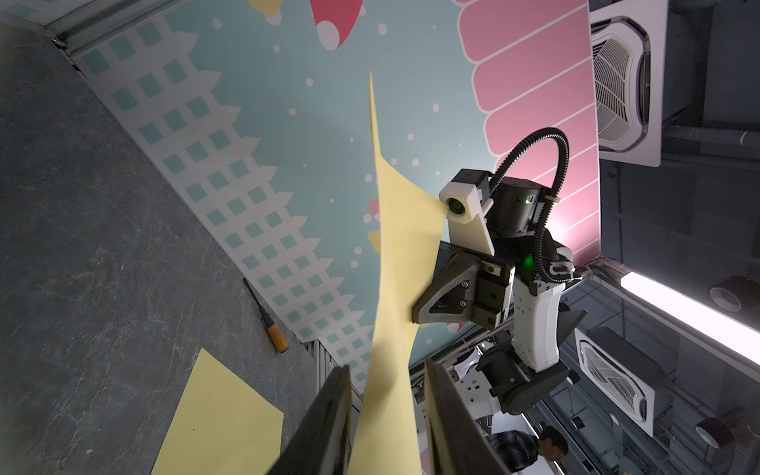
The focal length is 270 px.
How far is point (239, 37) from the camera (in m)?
0.479
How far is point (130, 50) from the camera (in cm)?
45.2
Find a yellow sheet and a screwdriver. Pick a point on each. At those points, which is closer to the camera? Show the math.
Yellow sheet: pixel (225, 429), depth ≈ 33.9 cm
Screwdriver: pixel (275, 333), depth ≈ 53.0 cm
Depths: 33.9 < 53.0
Closer: yellow sheet
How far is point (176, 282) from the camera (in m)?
0.377
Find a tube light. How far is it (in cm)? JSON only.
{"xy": [684, 312], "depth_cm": 66.7}
